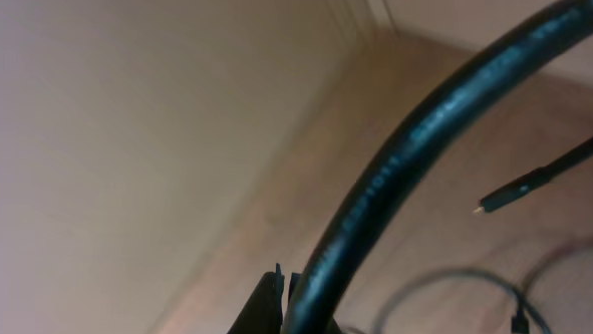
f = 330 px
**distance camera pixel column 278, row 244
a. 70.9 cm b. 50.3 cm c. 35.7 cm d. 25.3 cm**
b. 50.3 cm

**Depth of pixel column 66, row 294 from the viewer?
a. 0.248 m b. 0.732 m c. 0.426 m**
c. 0.426 m

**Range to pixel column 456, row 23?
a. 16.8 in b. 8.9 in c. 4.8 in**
a. 16.8 in

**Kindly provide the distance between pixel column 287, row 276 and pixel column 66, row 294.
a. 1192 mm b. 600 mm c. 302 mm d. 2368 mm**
c. 302 mm

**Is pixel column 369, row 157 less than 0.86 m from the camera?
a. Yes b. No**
a. Yes

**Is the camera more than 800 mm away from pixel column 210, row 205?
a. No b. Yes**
a. No

